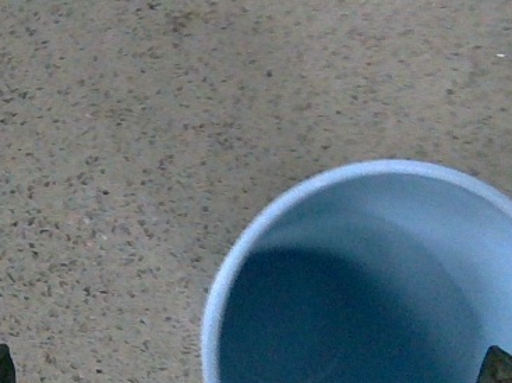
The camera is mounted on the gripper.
The sideways correction needed to align the end effector with the cup seen at [360, 302] is 5.5 centimetres to the right.
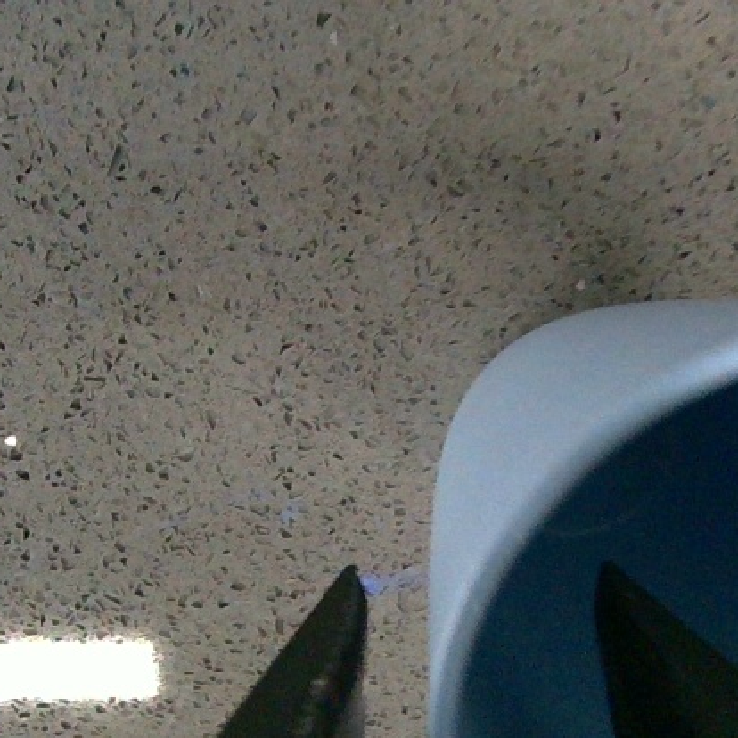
The sideways correction needed to align the end effector with the cup seen at [656, 409] is 1.5 centimetres to the right.
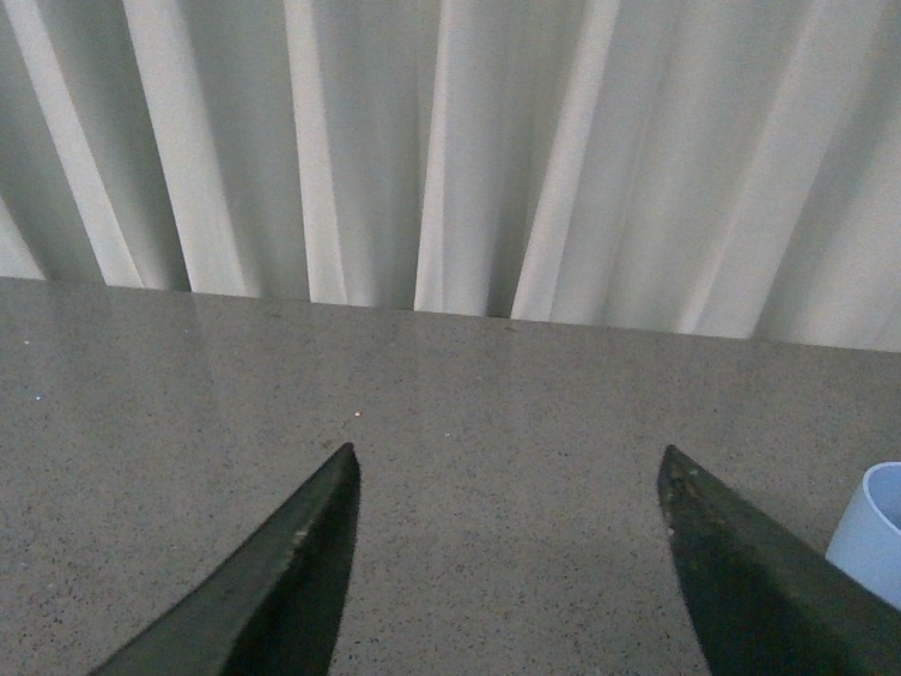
The sideways correction needed to align the end effector with the cup seen at [865, 548] is 23.0 centimetres to the right.
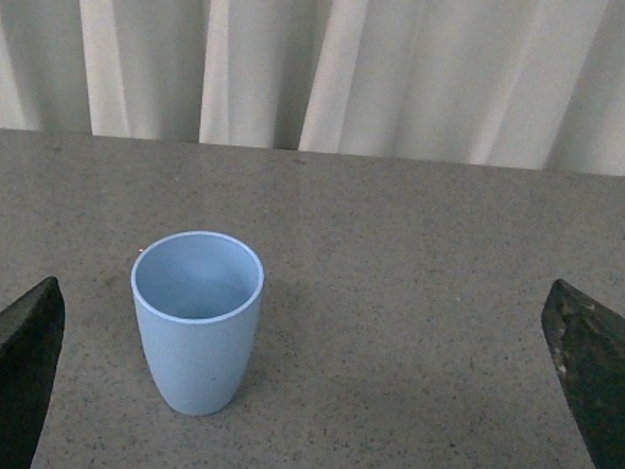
The sideways correction needed to align the end effector with the cup seen at [198, 279] is 4.0 centimetres to the left.
